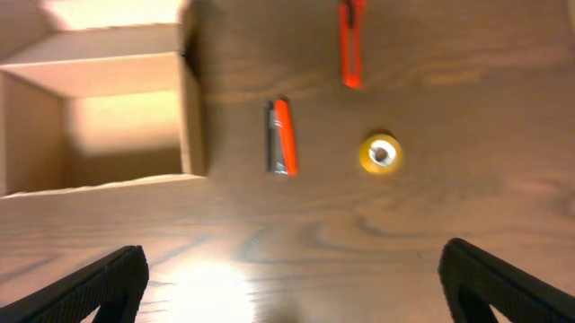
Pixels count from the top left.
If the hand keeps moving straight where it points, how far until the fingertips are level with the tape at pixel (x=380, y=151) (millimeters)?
Approximately 319 mm.
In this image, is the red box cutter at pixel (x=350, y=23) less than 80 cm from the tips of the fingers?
yes
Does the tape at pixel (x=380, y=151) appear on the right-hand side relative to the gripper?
yes
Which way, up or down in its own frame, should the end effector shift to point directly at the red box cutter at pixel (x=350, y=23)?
Up.
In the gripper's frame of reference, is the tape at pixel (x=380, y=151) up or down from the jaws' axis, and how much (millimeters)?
92 mm down.
